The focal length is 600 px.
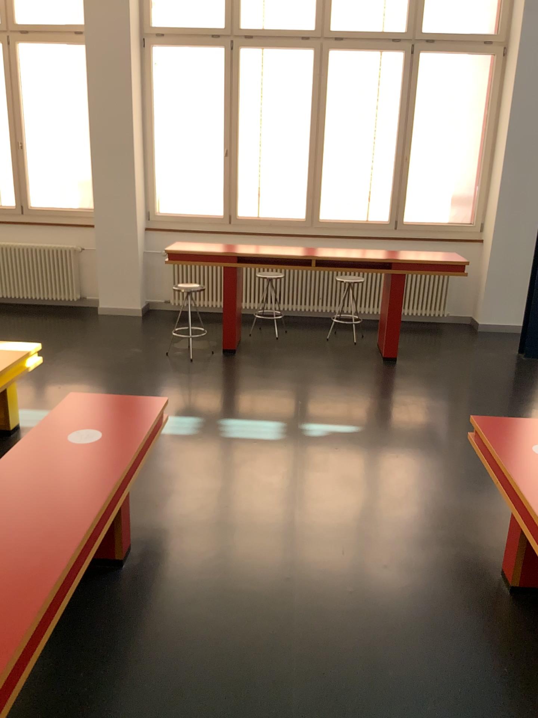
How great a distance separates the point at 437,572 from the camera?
249cm

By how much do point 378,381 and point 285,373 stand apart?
729mm

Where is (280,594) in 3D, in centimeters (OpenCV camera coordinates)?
(5, 94, 233)

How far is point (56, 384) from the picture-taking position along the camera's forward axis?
177 inches

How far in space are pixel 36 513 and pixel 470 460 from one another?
2.41m

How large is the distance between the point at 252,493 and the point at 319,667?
3.68 ft

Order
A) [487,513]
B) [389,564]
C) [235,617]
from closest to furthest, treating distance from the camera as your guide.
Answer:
[235,617] → [389,564] → [487,513]

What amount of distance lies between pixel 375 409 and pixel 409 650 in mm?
2147

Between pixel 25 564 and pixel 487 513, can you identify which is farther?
pixel 487 513

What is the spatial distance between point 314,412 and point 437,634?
2.01m

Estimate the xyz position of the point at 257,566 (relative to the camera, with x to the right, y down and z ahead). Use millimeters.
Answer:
(-42, 889, 2482)

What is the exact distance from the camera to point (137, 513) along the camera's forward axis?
2797 millimetres

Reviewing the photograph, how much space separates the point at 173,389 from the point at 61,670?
258 cm

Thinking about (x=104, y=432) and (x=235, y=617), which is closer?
(x=235, y=617)

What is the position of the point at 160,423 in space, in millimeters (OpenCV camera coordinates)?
(-516, 345, 2865)

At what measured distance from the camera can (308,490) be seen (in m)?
3.08

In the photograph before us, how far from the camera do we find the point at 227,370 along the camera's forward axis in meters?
4.84

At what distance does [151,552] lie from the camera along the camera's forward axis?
2.53 m

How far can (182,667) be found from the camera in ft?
6.46

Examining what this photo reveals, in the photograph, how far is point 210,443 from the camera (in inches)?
140

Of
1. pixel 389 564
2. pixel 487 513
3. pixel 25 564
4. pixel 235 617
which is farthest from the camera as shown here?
pixel 487 513

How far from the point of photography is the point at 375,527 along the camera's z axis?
278 centimetres
